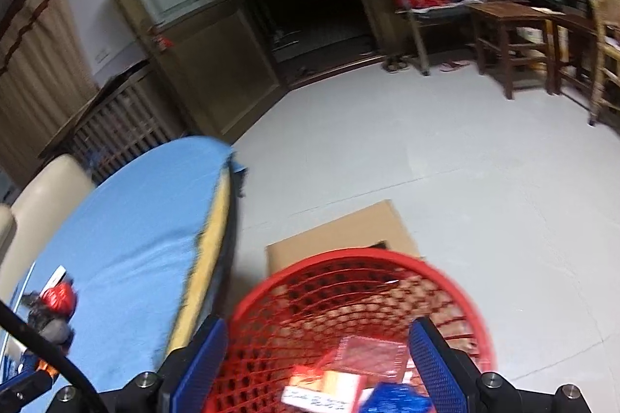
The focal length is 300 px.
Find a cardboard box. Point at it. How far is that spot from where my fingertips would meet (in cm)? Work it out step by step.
Where the fingertips would meet: pixel (317, 320), depth ≈ 12.9 cm
Cardboard box: pixel (374, 225), depth ≈ 46.2 cm
Ahead = object depth - fingertip depth = 46.2 - 12.9 = 33.3 cm
Right of the fingertips ≈ 9.1 cm
Down from the fingertips ≈ -5.6 cm
Total distance = √(ahead² + right² + down²) = √(33.3² + 9.1² + (-5.6)²) = 35.0 cm
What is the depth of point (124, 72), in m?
1.557
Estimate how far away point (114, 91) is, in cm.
159.6
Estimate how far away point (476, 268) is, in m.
0.818
